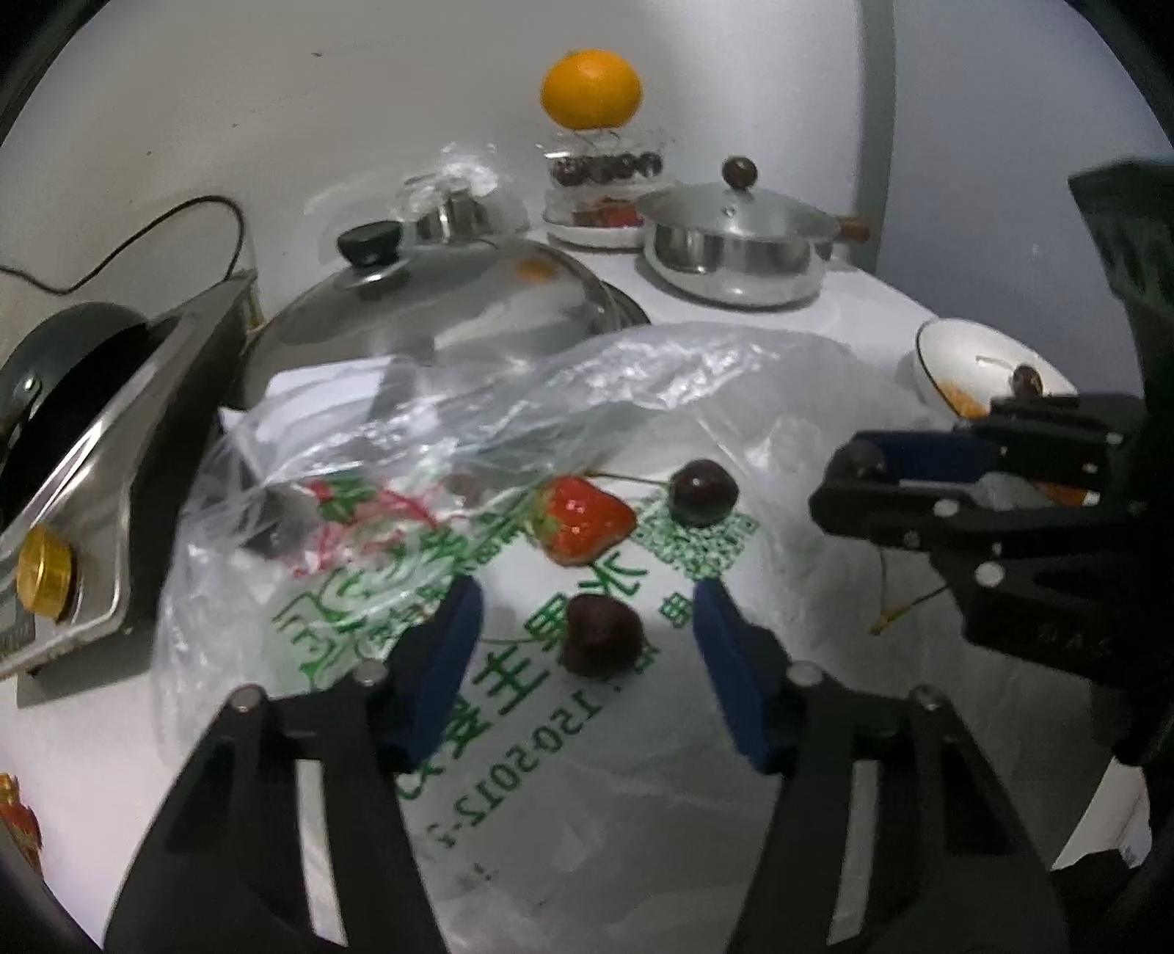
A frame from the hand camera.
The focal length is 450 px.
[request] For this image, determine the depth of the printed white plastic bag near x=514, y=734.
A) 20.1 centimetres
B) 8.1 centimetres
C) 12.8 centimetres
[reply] C
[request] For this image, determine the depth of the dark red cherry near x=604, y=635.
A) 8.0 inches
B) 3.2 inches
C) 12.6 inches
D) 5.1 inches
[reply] D
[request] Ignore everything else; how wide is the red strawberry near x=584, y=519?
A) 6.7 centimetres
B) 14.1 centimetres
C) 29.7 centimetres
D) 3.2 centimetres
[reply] D
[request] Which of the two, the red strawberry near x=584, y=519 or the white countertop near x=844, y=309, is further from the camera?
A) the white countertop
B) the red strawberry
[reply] A
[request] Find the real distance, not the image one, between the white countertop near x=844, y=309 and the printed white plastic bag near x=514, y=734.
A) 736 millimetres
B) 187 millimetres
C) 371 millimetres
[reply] C
